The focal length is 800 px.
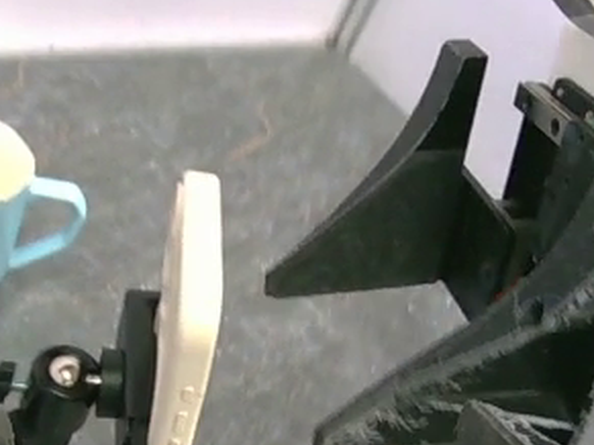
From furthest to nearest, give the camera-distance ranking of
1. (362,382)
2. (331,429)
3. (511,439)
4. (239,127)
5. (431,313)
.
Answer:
(239,127), (431,313), (362,382), (331,429), (511,439)

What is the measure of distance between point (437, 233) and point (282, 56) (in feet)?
2.14

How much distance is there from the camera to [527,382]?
24.7 centimetres

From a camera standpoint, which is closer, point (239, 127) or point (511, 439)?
point (511, 439)

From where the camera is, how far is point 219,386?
547 mm

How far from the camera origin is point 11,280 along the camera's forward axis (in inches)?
21.32

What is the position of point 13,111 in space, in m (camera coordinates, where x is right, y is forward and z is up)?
(-0.241, 0.680, 0.094)

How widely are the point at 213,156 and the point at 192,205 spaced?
499 mm

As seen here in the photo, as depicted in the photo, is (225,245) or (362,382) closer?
(362,382)

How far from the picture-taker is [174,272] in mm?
248

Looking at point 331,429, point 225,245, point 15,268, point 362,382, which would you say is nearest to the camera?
point 331,429

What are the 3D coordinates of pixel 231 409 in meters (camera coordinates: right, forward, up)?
(-0.045, 0.537, -0.128)

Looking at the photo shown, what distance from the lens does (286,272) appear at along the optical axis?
0.33 metres

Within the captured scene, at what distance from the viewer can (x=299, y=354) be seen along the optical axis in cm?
60.3

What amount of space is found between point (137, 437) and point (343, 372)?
1.164 feet

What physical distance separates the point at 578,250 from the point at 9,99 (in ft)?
1.89

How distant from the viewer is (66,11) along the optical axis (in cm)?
78.0

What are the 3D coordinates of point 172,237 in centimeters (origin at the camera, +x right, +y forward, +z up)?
(-4.1, 26.0, -0.5)

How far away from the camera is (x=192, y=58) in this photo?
86.5 centimetres

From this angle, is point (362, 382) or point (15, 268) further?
point (362, 382)

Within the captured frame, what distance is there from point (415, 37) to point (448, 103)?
714 millimetres

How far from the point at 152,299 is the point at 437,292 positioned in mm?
460

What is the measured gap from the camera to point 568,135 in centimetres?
26.0
